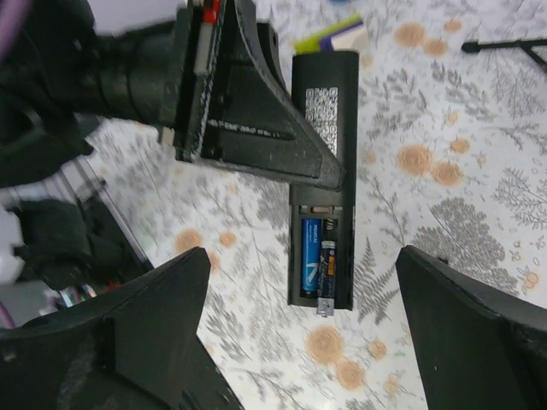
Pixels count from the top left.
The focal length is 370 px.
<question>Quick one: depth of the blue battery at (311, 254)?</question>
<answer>The z-distance from the camera to the blue battery at (311, 254) is 21.4 cm.</answer>
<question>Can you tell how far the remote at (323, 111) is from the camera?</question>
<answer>The camera sees the remote at (323, 111) at a depth of 20.9 cm.</answer>
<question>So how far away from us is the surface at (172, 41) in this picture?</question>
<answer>The surface at (172, 41) sits 21.8 cm from the camera.</answer>
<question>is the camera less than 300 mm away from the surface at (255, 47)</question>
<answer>yes</answer>
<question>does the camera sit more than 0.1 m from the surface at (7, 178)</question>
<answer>yes</answer>
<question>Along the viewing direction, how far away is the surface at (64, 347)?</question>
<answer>Looking through the camera, the surface at (64, 347) is about 6.5 cm away.</answer>
